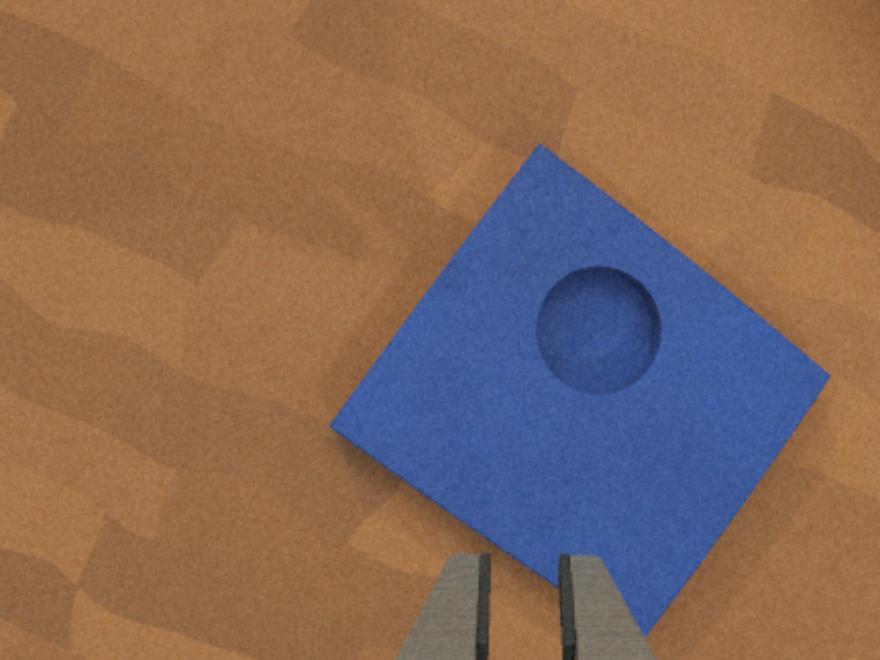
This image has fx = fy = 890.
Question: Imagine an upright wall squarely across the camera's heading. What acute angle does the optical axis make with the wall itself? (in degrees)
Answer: Around 2°

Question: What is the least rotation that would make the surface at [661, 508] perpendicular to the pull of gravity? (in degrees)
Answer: Around 0°

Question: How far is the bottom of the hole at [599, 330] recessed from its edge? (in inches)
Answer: Around 0.3 inches

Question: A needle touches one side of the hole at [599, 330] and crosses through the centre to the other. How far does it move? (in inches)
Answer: Around 1.1 inches

